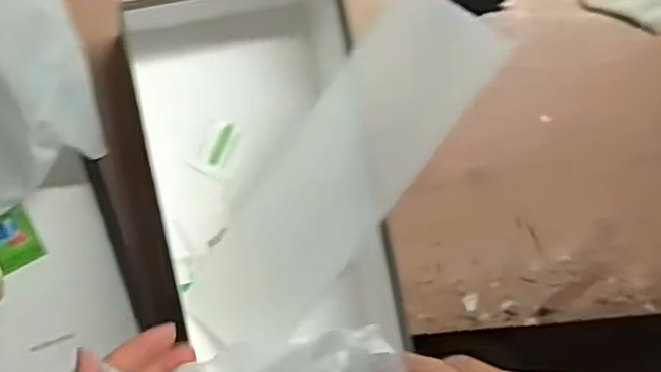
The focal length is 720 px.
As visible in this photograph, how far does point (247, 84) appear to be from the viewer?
568 mm

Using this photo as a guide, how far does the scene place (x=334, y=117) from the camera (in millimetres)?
510

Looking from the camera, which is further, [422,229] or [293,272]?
[422,229]

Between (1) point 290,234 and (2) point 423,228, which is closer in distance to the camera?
(1) point 290,234

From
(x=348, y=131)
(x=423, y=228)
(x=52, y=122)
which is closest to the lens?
(x=52, y=122)

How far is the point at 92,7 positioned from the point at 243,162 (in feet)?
0.551

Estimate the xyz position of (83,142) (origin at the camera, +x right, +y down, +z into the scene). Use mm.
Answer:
(-175, -31, 485)

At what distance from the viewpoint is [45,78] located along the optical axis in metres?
0.451

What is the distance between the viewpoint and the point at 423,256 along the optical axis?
0.620m

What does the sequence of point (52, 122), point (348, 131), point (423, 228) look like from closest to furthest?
point (52, 122)
point (348, 131)
point (423, 228)

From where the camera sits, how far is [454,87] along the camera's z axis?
1.576ft

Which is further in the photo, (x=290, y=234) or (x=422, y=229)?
(x=422, y=229)

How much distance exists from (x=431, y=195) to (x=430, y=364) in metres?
0.265

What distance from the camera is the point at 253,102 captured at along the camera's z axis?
0.573 m

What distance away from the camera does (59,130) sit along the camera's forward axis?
0.466m

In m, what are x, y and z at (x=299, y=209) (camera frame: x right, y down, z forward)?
(-0.025, 0.018, 0.531)

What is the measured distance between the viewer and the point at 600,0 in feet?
2.160

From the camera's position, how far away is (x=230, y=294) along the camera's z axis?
1.802 ft

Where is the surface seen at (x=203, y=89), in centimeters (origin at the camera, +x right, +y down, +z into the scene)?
(-10.1, -7.6, 55.6)

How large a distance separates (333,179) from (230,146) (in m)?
0.100

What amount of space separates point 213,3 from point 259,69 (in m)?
0.063

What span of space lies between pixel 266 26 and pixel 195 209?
0.153 metres

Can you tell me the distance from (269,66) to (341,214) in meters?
0.136
